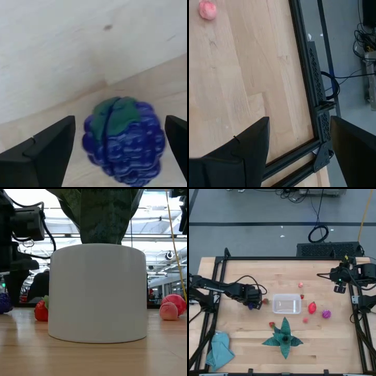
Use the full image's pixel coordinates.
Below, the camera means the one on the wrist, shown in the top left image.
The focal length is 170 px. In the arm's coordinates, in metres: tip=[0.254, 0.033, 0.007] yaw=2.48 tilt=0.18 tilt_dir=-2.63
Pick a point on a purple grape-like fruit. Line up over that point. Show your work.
Purple grape-like fruit: at (125, 143)
Going straight down, the gripper lands at: (121, 124)
Offset right in the image ≈ -0.001 m
Offset up in the image ≈ -0.002 m
Image right, in the arm's axes = (cos(yaw), sin(yaw)) = (cos(2.48), sin(2.48)) = (-0.789, 0.614)
Image up, in the arm's axes = (-sin(yaw), cos(yaw)) = (-0.614, -0.789)
Move = offset right · image right + offset up · image up = -0.001 · (-0.789, 0.614) + (-0.002) · (-0.614, -0.789) = (0.002, 0.001) m
Target = tip + move = (0.254, 0.033) + (0.002, 0.001) = (0.256, 0.034) m
Distance to move = √(0.002² + 0.001²) = 0.002 m
Lined up to begin with (within 0.02 m)? 0.002 < 0.02, so yes
